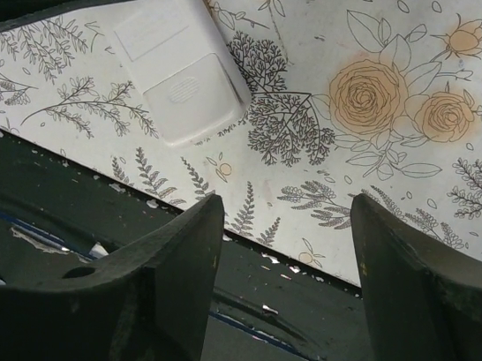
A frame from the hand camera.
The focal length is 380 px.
Looking at the image, is the remote control seen at (176, 63) situated on the gripper's left or right? Answer in a sentence.
Answer:
Horizontally, the remote control seen at (176, 63) is offset from the gripper to the left.
How much reach is still needed along the approach axis to get level with the remote control seen at (176, 63)? Answer in a sentence.
Answer:
Along where the gripper points, the separation between its tips and the remote control seen at (176, 63) is 0.080 m.
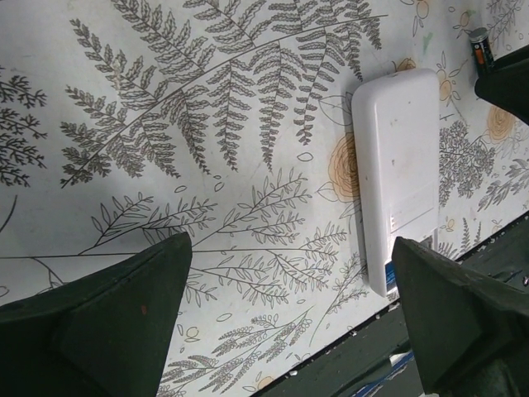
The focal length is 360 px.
Looking at the image, is the remote seen at (396, 165) situated on the gripper's left or right? Answer in a sentence.
Answer:
Horizontally, the remote seen at (396, 165) is offset from the gripper to the right.
How much reach is still needed along the approach axis to get level with the dark battery seen at (482, 45)? Answer in a sentence.
Answer:
Along where the gripper points, the separation between its tips and the dark battery seen at (482, 45) is 0.133 m.
